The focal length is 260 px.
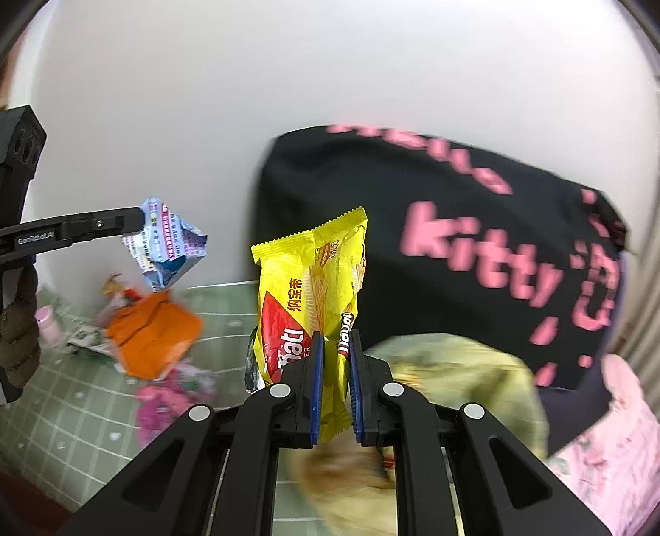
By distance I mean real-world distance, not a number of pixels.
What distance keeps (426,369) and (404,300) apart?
8.2 cm

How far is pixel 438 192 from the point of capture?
0.940ft

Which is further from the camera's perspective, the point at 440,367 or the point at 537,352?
the point at 537,352

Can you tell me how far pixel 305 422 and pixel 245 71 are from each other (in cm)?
36.7

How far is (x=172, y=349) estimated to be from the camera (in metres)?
0.307

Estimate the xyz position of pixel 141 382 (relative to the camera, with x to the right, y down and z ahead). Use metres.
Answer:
(-0.281, 0.168, 0.290)

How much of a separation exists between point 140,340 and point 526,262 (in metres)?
0.559

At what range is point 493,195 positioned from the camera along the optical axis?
0.296 meters

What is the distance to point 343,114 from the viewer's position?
306mm

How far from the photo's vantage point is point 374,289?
0.938 ft

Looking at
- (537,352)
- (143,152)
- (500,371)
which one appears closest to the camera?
(500,371)

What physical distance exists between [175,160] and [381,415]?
37.7 centimetres

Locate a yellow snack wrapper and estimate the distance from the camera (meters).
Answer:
(313,287), 0.149 meters

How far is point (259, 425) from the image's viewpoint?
6.1cm

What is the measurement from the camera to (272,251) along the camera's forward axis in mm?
165

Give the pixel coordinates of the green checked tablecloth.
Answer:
(58, 422)

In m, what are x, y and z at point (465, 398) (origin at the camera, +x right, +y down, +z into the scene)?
(0.147, 0.141, 0.232)

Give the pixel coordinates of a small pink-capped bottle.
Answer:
(47, 325)

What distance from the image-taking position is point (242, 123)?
0.292 m

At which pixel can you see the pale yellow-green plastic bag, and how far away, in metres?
(453, 371), 0.235 metres

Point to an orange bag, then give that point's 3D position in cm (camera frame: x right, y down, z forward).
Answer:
(153, 333), at (-25.7, 9.4, 31.2)

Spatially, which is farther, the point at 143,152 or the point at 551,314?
the point at 551,314
